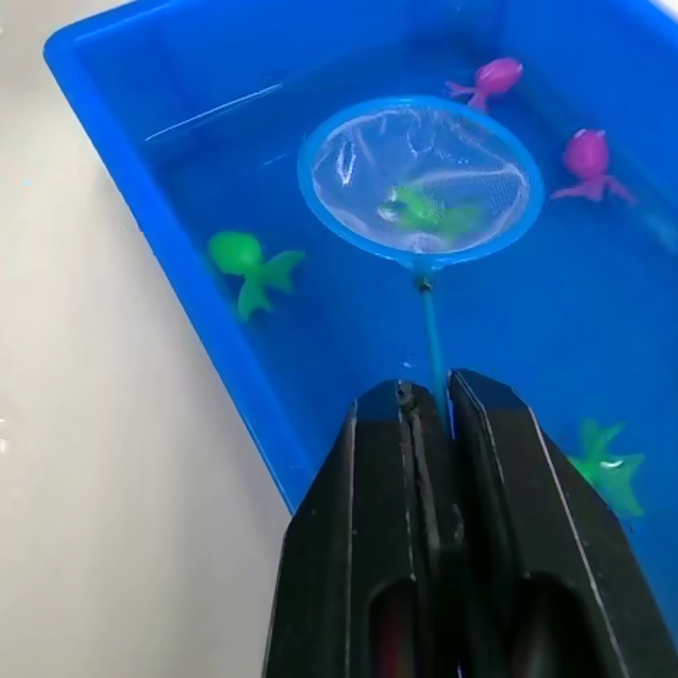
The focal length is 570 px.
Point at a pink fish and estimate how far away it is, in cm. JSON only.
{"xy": [587, 158], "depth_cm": 24.2}
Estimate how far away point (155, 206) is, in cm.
18.1
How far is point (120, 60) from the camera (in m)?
0.228
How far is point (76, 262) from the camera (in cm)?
26.1
